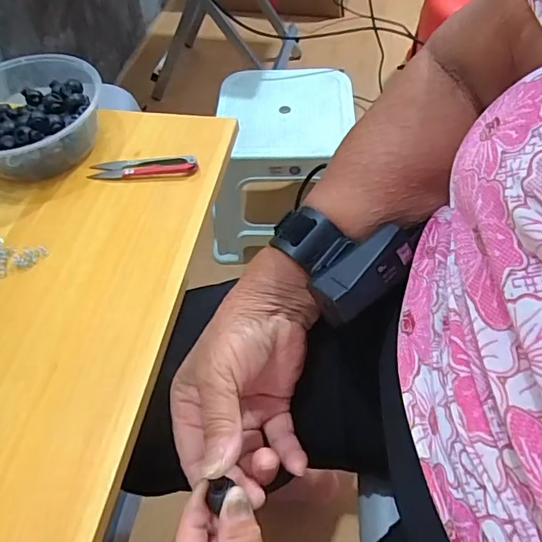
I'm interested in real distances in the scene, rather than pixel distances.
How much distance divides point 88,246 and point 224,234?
544 millimetres

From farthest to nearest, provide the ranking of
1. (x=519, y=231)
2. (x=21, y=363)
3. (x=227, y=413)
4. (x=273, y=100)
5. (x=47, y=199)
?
(x=273, y=100) → (x=47, y=199) → (x=21, y=363) → (x=227, y=413) → (x=519, y=231)

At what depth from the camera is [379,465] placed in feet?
2.582

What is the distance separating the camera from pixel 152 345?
0.381 m

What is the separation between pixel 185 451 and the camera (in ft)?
1.072

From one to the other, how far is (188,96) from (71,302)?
1.102m

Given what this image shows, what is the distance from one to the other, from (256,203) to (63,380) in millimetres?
587

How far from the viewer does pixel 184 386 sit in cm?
33.2

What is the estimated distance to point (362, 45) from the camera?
1.332m

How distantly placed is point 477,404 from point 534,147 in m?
0.114

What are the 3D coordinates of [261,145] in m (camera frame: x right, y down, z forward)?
(-0.016, -0.214, 0.806)

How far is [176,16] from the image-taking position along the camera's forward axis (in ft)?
5.086

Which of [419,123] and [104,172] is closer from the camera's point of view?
[419,123]

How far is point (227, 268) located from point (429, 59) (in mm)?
737

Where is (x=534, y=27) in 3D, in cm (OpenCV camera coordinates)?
(12.7, -11.8, 22.2)

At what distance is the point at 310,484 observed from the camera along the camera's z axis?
0.790 meters

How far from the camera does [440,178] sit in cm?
31.7

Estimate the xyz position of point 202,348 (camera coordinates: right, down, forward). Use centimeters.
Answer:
(-4.2, 4.6, 32.2)

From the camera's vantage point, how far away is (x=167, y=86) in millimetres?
1332

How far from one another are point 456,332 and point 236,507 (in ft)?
0.496

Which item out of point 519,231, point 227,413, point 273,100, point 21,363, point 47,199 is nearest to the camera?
point 519,231

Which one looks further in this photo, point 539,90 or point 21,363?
point 21,363

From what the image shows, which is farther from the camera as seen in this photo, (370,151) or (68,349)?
(68,349)
